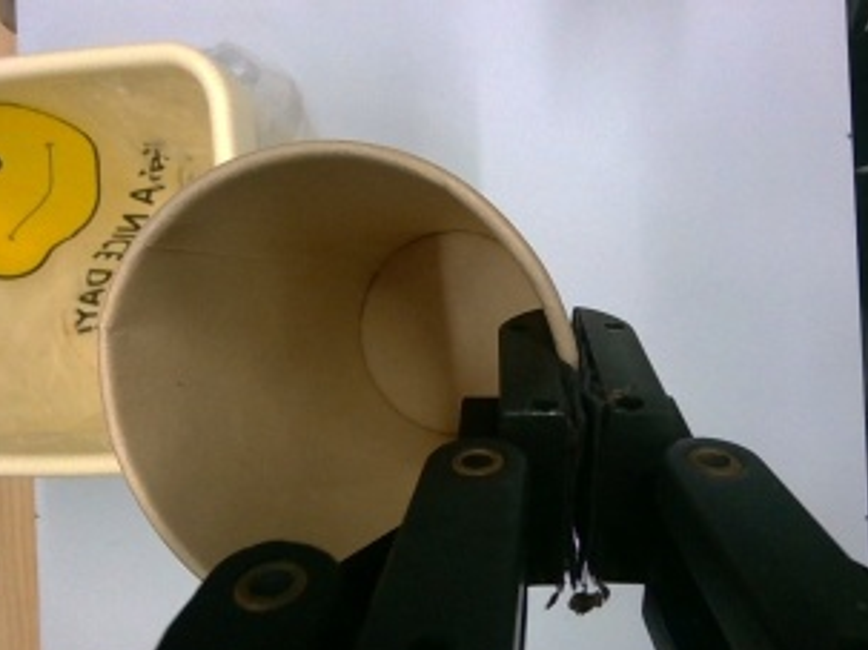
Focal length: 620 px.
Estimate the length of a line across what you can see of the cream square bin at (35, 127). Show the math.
Actual span ≈ 15.8 cm
Edge pixels: (75, 52), (75, 473)
Span in pixels = 473 - 52 = 421 px
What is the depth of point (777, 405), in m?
0.33
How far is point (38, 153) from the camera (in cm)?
29.3
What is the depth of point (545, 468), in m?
0.08
